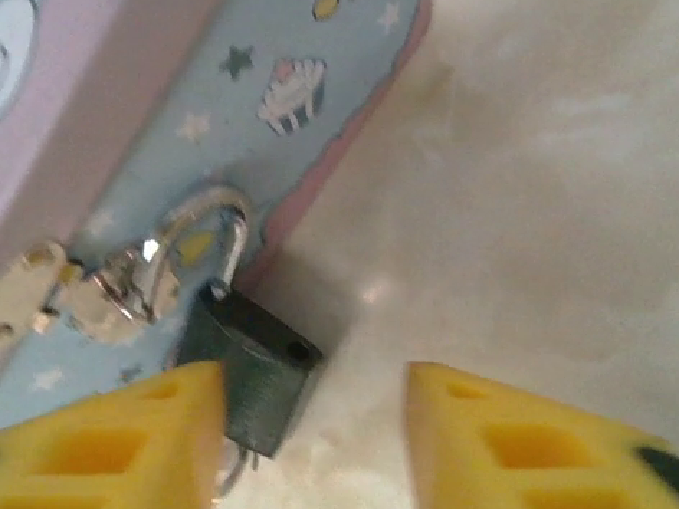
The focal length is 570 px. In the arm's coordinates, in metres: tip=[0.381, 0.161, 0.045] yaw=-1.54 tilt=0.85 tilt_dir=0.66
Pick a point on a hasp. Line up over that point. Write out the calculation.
Hasp: pixel (66, 294)
Going straight down, the gripper lands at: (403, 368)
Gap right in the image ≈ -0.039 m
Gap up in the image ≈ 0.015 m
Image right, in the arm's axes = (cos(yaw), sin(yaw)) = (cos(-1.54), sin(-1.54)) = (0.031, -1.000)
Image up, in the arm's axes = (-sin(yaw), cos(yaw)) = (1.000, 0.031)
Move = gap right · image right + gap up · image up = -0.039 · (0.031, -1.000) + 0.015 · (1.000, 0.031) = (0.014, 0.039) m
Target = tip + move = (0.381, 0.161) + (0.014, 0.039) = (0.395, 0.200) m
Length of the move = √(0.014² + 0.039²) = 0.041 m
Lined up before the move (within 0.02 m)? 0.041 ≥ 0.02, so no
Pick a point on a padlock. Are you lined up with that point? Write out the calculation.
Padlock: pixel (249, 367)
Going straight down, the gripper lands at: (403, 368)
Gap right in the image ≈ -0.026 m
Gap up in the image ≈ 0.001 m
Image right, in the arm's axes = (cos(yaw), sin(yaw)) = (cos(-1.54), sin(-1.54)) = (0.031, -1.000)
Image up, in the arm's axes = (-sin(yaw), cos(yaw)) = (1.000, 0.031)
Move = gap right · image right + gap up · image up = -0.026 · (0.031, -1.000) + 0.001 · (1.000, 0.031) = (0.000, 0.026) m
Target = tip + move = (0.381, 0.161) + (0.000, 0.026) = (0.381, 0.187) m
Length of the move = √(0.000² + 0.026²) = 0.026 m
Lined up (within 0.02 m)? 0.026 ≥ 0.02, so no
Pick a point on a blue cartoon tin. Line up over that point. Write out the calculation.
Blue cartoon tin: pixel (261, 99)
Going straight down, the gripper lands at: (403, 368)
Gap right in the image ≈ -0.008 m
Gap up in the image ≈ 0.050 m
Image right, in the arm's axes = (cos(yaw), sin(yaw)) = (cos(-1.54), sin(-1.54)) = (0.031, -1.000)
Image up, in the arm's axes = (-sin(yaw), cos(yaw)) = (1.000, 0.031)
Move = gap right · image right + gap up · image up = -0.008 · (0.031, -1.000) + 0.050 · (1.000, 0.031) = (0.050, 0.010) m
Target = tip + move = (0.381, 0.161) + (0.050, 0.010) = (0.431, 0.171) m
Length of the move = √(0.050² + 0.010²) = 0.051 m
Lined up before the move (within 0.02 m)? 0.051 ≥ 0.02, so no
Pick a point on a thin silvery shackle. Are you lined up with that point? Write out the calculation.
Thin silvery shackle: pixel (200, 235)
Going straight down, the gripper lands at: (403, 368)
Gap right in the image ≈ -0.028 m
Gap up in the image ≈ 0.027 m
Image right, in the arm's axes = (cos(yaw), sin(yaw)) = (cos(-1.54), sin(-1.54)) = (0.031, -1.000)
Image up, in the arm's axes = (-sin(yaw), cos(yaw)) = (1.000, 0.031)
Move = gap right · image right + gap up · image up = -0.028 · (0.031, -1.000) + 0.027 · (1.000, 0.031) = (0.026, 0.029) m
Target = tip + move = (0.381, 0.161) + (0.026, 0.029) = (0.407, 0.190) m
Length of the move = √(0.026² + 0.029²) = 0.039 m
Lined up (within 0.02 m)? 0.039 ≥ 0.02, so no
